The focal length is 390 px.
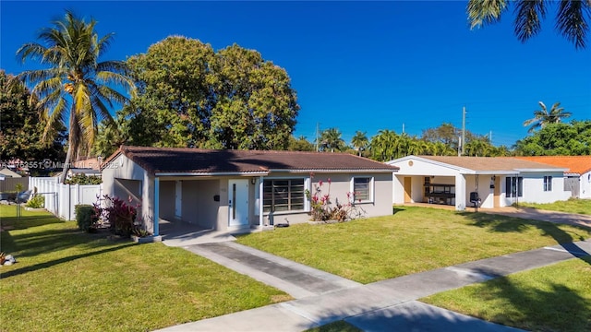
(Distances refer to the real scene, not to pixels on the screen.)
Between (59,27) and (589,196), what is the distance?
3997 cm

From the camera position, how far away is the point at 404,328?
599 centimetres

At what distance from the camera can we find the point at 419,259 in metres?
10.7

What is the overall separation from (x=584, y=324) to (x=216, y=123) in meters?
25.3

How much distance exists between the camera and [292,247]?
40.1 feet

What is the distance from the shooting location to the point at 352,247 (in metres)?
12.2

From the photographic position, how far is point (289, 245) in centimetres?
1252

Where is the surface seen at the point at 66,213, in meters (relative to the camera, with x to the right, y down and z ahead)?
(-10.26, 2.13, 17.55)

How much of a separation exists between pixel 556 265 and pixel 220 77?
80.6 ft

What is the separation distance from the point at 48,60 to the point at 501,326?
21146 mm

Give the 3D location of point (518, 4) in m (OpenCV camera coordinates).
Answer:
(6.25, -4.54, 10.99)

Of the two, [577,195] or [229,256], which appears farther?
[577,195]

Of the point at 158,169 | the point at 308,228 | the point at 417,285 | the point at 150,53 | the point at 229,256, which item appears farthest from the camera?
the point at 150,53

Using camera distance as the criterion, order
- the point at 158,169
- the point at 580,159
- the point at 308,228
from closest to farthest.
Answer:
the point at 158,169 < the point at 308,228 < the point at 580,159

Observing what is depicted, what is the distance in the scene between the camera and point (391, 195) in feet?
69.2

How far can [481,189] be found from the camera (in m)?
26.2

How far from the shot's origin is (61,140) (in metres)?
36.3

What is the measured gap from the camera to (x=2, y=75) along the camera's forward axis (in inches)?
1219

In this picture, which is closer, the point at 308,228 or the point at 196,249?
the point at 196,249

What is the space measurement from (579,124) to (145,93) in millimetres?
47318

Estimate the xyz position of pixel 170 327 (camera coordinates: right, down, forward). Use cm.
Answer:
(-189, 245, 592)

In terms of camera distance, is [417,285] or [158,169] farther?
[158,169]

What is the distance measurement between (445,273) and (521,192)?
22184 millimetres
